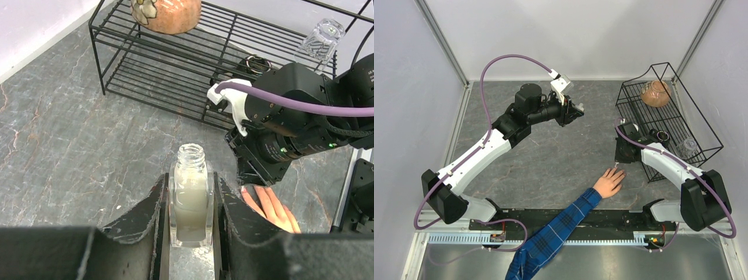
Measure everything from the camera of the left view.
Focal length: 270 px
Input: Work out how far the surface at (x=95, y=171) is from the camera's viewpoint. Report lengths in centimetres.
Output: It's about 48.5 centimetres away.
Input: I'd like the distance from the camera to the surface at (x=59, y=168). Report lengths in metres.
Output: Roughly 0.480 metres.
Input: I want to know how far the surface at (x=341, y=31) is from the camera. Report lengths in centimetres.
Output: 44.0 centimetres.
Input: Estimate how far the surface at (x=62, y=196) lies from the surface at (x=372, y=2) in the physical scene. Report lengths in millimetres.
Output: It comes to 696 millimetres.
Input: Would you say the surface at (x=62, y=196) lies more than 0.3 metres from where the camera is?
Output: yes
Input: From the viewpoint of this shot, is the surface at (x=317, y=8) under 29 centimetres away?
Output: no
